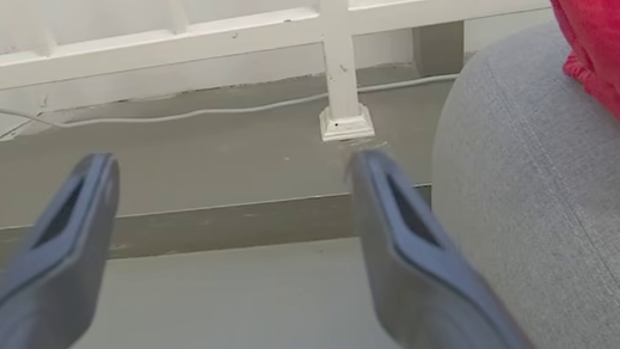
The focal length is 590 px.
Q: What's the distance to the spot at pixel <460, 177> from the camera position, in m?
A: 0.468 meters
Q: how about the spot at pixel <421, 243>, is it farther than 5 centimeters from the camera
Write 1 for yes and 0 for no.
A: 1
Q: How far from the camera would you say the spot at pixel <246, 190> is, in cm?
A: 77.7 centimeters
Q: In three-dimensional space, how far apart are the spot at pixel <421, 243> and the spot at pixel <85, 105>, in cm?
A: 106.1 centimeters
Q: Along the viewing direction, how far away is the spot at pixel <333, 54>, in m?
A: 0.784 meters
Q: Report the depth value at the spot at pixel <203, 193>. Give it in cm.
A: 78.2 centimeters
